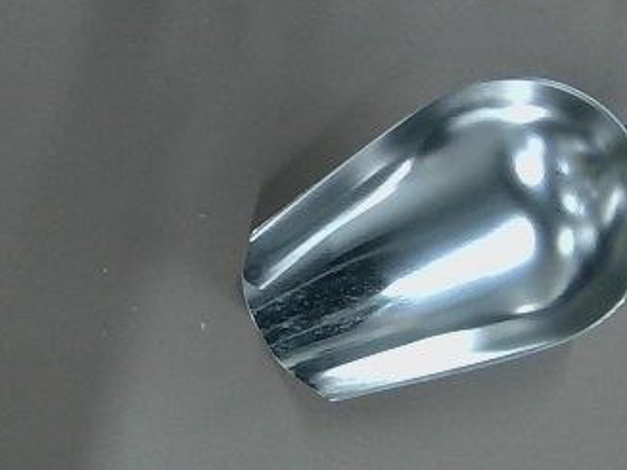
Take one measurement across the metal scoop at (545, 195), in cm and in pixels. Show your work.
Actual span ≈ 9.4 cm
Edge pixels: (514, 79), (581, 330)
Span in the image = √((581 - 514)² + (330 - 79)²) = 260 px
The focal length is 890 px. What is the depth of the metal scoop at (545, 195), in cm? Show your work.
Depth = focal length × actual span / span in the image = 890 × 9.4 / 260 = 32.2 cm
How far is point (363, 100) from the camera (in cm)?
35.4
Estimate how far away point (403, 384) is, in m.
0.34
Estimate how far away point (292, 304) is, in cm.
34.3
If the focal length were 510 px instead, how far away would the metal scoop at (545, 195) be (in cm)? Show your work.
Depth = focal length × actual span / span in the image = 510 × 9.4 / 260 = 18.4 cm
